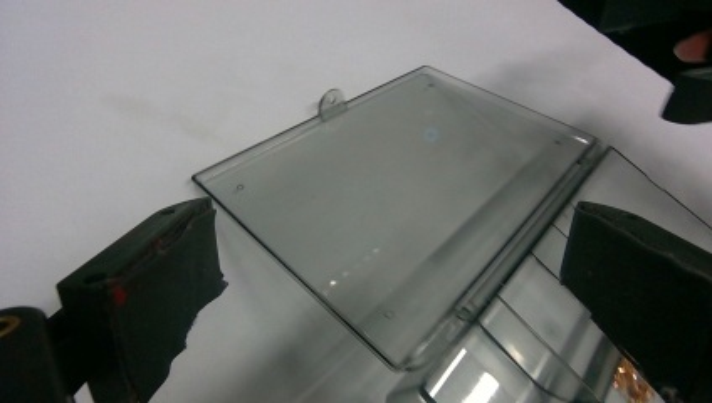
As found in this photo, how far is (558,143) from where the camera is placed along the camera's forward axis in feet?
0.877

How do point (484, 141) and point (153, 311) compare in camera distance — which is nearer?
point (153, 311)

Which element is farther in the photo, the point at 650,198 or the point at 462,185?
the point at 650,198

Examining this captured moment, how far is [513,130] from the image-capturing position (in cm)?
26.0

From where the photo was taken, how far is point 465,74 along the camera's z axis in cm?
28.0

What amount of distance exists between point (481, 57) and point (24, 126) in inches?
11.77

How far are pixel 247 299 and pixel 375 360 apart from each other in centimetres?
5.8

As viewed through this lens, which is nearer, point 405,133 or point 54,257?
point 54,257

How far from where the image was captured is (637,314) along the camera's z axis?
6.4cm

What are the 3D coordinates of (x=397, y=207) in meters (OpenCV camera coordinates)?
(0.022, 0.003, 0.194)

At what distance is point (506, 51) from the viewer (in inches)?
12.52

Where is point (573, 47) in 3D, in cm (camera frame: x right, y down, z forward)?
(21.8, -15.4, 36.2)

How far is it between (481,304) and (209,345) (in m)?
0.100

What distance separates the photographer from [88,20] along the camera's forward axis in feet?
0.659

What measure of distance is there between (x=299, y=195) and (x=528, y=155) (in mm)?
164

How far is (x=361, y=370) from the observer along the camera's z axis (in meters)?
0.146

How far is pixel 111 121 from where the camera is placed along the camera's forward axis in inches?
6.80

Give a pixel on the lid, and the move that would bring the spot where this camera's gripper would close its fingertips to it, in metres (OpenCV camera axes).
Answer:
(395, 183), offset (0.012, -0.017, 0.089)
